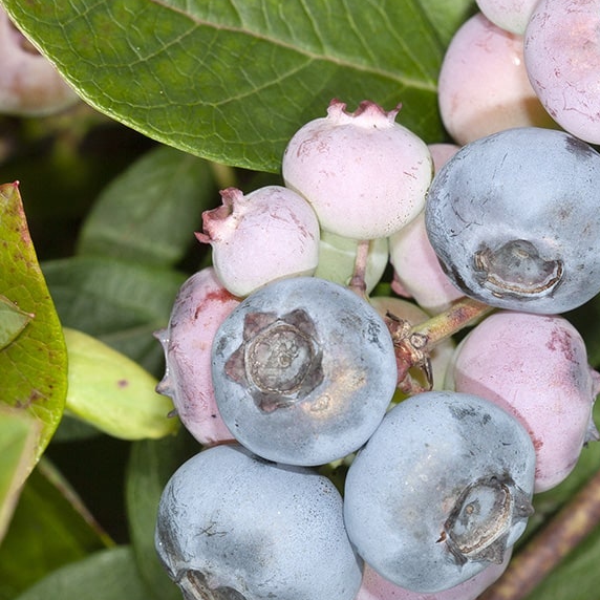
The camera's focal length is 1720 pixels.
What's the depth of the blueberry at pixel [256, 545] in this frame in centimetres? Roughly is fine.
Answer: 12 centimetres
